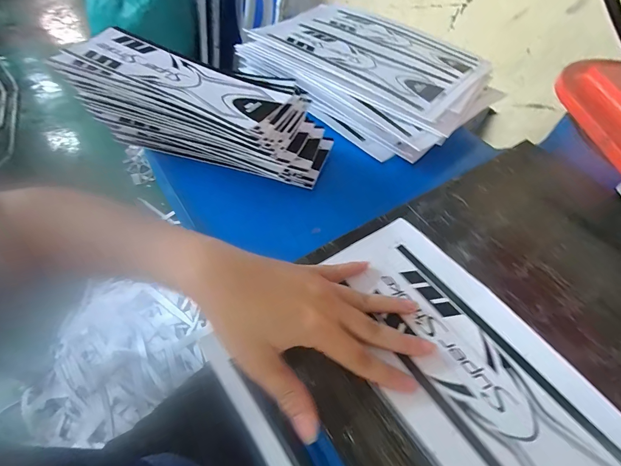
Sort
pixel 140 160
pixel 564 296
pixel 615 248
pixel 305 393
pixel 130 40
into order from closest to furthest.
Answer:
pixel 305 393, pixel 564 296, pixel 615 248, pixel 130 40, pixel 140 160

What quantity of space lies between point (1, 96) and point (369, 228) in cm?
271.6

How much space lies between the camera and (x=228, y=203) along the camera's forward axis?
1.613 ft

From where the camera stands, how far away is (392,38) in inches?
20.57

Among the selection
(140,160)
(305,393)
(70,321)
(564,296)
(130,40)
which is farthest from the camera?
(140,160)

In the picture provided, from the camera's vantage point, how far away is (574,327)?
0.28 metres

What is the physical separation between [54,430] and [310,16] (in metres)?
1.32

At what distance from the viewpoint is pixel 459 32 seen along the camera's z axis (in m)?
0.94

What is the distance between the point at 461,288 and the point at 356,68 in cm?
32.9

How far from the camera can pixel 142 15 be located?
156.2cm

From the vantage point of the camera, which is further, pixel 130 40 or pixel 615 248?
pixel 130 40

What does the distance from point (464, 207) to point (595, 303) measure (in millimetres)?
146

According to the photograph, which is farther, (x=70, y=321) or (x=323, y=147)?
(x=70, y=321)

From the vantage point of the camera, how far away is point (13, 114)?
2.12m

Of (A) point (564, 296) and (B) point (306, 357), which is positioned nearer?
(B) point (306, 357)

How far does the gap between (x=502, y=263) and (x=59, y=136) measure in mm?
2676

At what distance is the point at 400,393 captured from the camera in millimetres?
232

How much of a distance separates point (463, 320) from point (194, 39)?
207.8 cm

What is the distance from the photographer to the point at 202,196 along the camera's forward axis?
0.50 metres

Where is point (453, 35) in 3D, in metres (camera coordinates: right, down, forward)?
(0.426, -0.586, 0.955)

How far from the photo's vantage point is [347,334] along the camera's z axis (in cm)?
23.4

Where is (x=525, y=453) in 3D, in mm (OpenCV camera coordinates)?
(145, 149, 219)

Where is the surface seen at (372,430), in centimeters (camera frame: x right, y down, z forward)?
(4.3, 13.5, 22.3)
